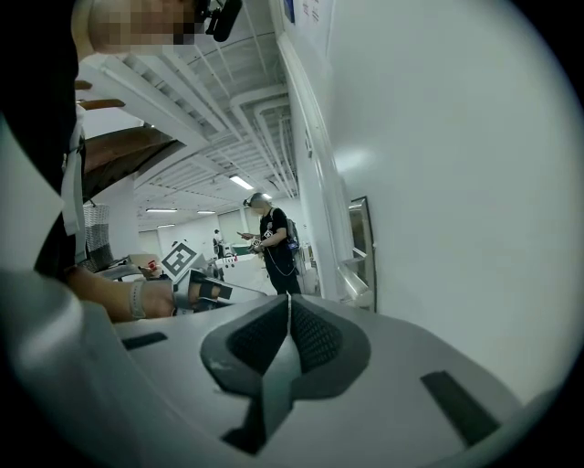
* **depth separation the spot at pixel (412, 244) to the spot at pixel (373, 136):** 0.023 m
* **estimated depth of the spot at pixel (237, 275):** 3.228 m
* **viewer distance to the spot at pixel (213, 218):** 4.422 m
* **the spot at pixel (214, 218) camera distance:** 4.424 m
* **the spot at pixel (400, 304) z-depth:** 0.156 m
